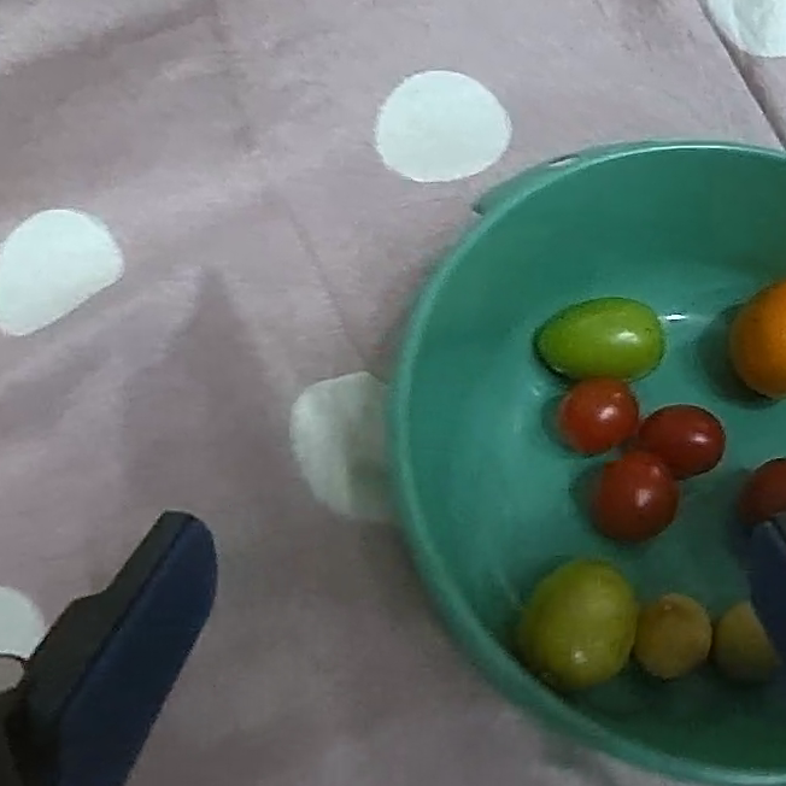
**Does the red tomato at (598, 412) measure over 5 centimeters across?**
no

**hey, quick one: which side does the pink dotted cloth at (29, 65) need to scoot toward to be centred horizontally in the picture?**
right

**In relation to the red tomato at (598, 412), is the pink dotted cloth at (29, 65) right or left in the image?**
left

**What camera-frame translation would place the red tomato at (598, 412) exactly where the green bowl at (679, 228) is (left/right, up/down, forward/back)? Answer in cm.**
3.4 to the right / 6.6 up / 2.0 forward

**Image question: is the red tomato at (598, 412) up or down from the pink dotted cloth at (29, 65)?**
down

